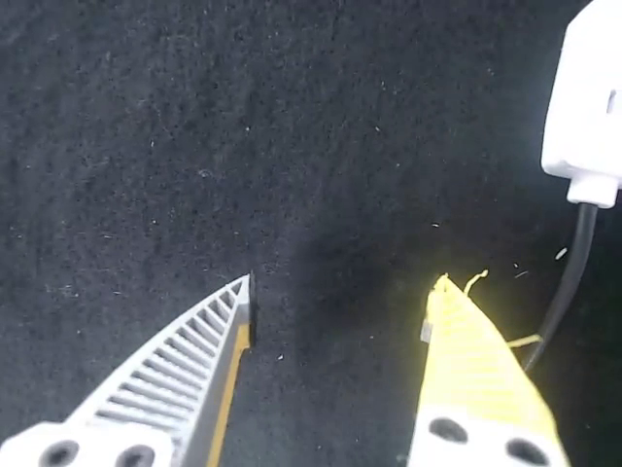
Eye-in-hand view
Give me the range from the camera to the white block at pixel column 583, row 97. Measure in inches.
The white block at pixel column 583, row 97 sits about 4.7 in away.
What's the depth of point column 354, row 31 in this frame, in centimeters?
Somewhere near 14.0 cm.
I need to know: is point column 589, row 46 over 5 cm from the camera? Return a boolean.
true
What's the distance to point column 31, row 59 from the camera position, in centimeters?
Depth: 15.2 cm.
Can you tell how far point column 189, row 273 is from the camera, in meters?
That's 0.147 m.
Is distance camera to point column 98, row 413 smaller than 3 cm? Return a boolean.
false
